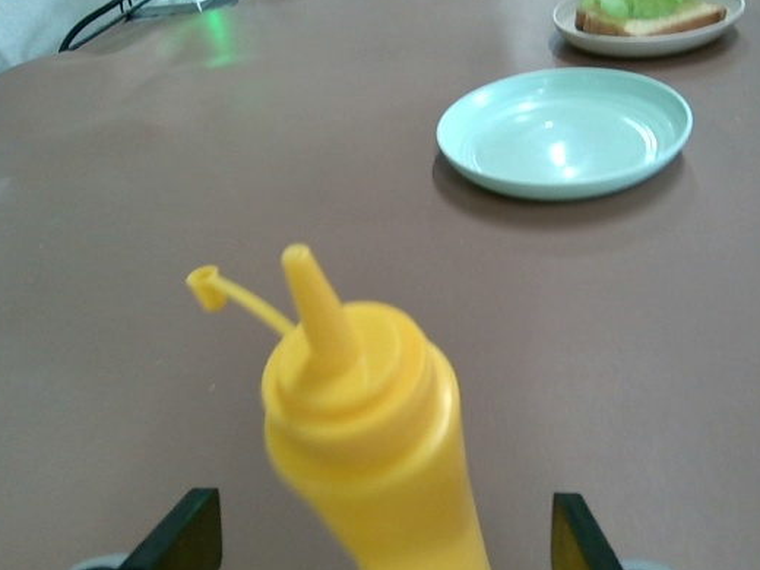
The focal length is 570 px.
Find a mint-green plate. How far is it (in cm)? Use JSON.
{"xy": [560, 133], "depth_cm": 47.3}
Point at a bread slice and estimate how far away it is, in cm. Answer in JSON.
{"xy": [699, 13], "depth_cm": 58.4}
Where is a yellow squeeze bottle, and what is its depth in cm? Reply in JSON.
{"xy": [364, 440], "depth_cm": 11.2}
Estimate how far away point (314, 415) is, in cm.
11.3
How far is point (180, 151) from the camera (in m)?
0.57
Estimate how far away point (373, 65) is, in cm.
67.4
